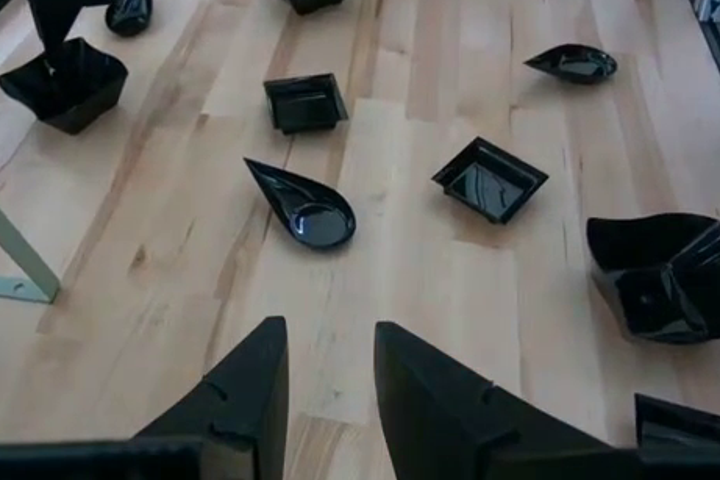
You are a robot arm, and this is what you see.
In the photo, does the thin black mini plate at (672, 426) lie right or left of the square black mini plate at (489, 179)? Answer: right
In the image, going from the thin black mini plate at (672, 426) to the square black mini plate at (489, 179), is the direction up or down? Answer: up
